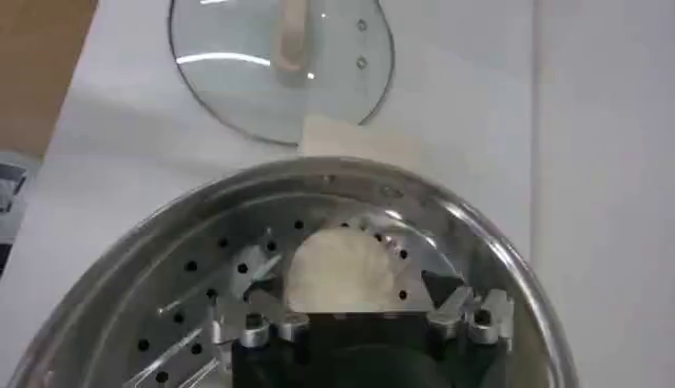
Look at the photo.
Is the surface at (378, 38) further back in the scene than the baozi at (338, 264)?
Yes

The surface at (136, 267) further away than the surface at (462, 166)?
No

Is the surface at (158, 51) or is the surface at (450, 70) the farther one from the camera?
The surface at (450, 70)

If I'm looking through this camera, how far away is the surface at (603, 168) (centimeters)?
47.8 centimetres

How far is the surface at (488, 332) from me, looking through this camera (centimeters)?
12.6 centimetres

